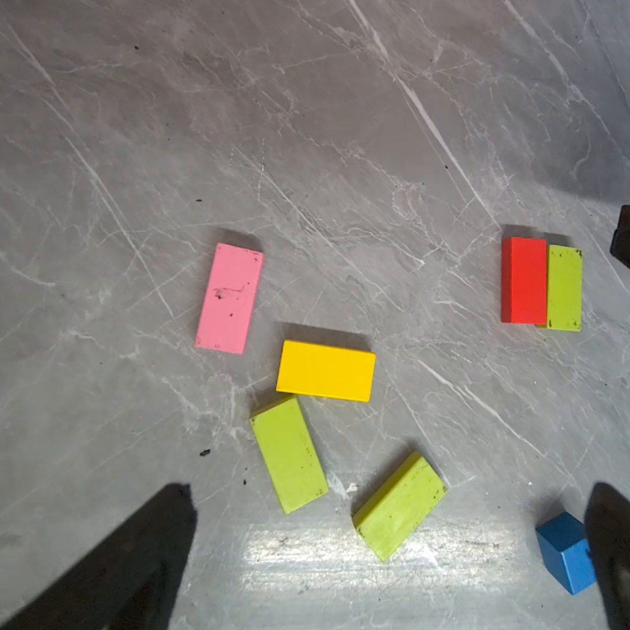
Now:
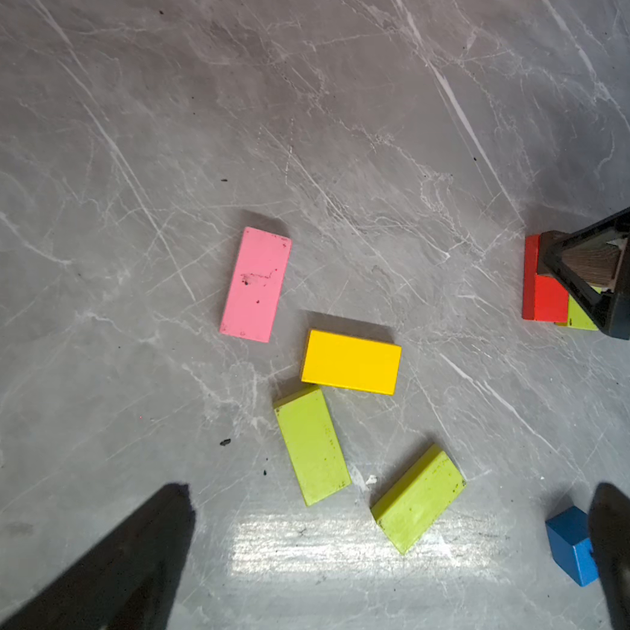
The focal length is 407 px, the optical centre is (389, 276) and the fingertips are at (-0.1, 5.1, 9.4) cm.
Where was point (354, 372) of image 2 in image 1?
[329, 381]
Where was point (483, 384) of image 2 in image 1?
[464, 389]
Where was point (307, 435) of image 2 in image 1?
[283, 444]
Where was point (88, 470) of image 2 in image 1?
[73, 482]
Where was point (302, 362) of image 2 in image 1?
[278, 372]
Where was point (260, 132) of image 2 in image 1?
[232, 153]
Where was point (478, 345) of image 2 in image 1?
[457, 350]
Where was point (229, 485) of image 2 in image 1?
[210, 494]
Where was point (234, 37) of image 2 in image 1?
[206, 65]
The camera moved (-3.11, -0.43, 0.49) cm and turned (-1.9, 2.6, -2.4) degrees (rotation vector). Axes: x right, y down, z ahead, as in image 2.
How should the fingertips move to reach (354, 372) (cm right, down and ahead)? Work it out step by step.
Match in image 1: (329, 381)
Lens distortion: small
Corrected for the turn = (329, 381) rotated by (1.9, -2.6, 2.4) degrees = (306, 365)
Parallax in x = 306 - 354 = -48 px
Pixels from centre = 306 - 389 = -83 px
Depth = (focal length · move right - pixels from centre · move ahead) / parallax = (407 · (-3.11) - (-83) · 0.49) / (-48) = (-1265.77 - (-40.67)) / (-48) = -1225.1 / (-48) = 25.5 cm
Right of the camera ≈ -2.2 cm
Down from the camera ≈ 5.7 cm
Offset = (right, down, depth) - fingertips = (-2.2, 5.7, 25.5) - (-0.1, 5.1, 9.4) = (-2.1, 0.6, 16.1) cm
Would the fingertips close on that exact spot? no
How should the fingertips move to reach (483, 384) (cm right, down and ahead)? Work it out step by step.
Match in image 1: (464, 389)
Lens distortion: small
Corrected for the turn = (464, 389) rotated by (1.9, -2.6, 2.4) degrees = (440, 376)
Parallax in x = 440 - 483 = -43 px
Pixels from centre = 440 - 389 = 51 px
Depth = (focal length · move right - pixels from centre · move ahead) / parallax = (407 · (-3.11) - 51 · 0.49) / (-43) = (-1265.77 - 24.99) / (-43) = -1290.76 / (-43) = 30.0 cm
Right of the camera ≈ 7.0 cm
Down from the camera ≈ 7.5 cm
Offset = (right, down, depth) - fingertips = (7.0, 7.5, 30.0) - (-0.1, 5.1, 9.4) = (7.1, 2.4, 20.6) cm
Would the fingertips close on that exact spot? no
